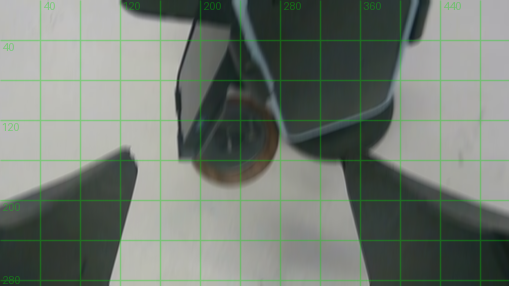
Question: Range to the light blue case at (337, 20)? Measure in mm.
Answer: about 146 mm

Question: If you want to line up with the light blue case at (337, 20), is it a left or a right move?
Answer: right

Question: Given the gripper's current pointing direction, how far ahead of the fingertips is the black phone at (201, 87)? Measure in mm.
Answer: about 82 mm

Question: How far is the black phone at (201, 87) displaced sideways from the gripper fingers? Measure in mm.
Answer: 26 mm to the left

